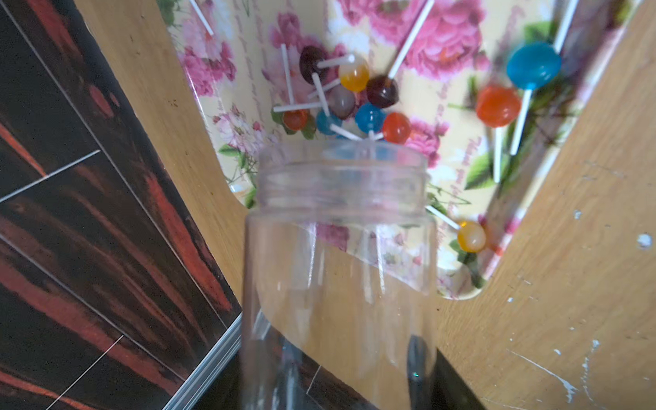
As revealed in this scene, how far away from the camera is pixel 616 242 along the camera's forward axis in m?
0.114

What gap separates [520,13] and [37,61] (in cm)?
35.2

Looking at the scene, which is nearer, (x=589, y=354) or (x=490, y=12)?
(x=490, y=12)

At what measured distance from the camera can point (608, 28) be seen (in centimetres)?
7.4

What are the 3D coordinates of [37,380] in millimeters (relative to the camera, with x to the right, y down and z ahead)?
(-316, 178, 292)

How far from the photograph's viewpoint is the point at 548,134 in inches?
3.70

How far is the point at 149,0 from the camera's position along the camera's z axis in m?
0.172

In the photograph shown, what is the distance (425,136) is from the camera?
12.6cm

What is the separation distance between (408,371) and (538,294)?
0.133m

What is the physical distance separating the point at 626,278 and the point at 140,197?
434 millimetres

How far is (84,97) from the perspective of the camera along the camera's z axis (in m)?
0.264

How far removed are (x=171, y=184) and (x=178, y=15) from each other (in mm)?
251

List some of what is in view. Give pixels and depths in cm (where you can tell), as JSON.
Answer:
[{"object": "tray", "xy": [463, 294], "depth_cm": 15.9}, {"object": "tilted jar", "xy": [336, 273]}]

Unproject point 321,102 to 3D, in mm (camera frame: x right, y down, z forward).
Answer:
(-3, -53, 144)

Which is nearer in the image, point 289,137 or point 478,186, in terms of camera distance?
point 478,186

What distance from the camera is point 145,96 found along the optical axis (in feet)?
0.804

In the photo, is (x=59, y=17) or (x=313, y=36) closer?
(x=313, y=36)

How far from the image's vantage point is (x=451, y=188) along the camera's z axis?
135 mm
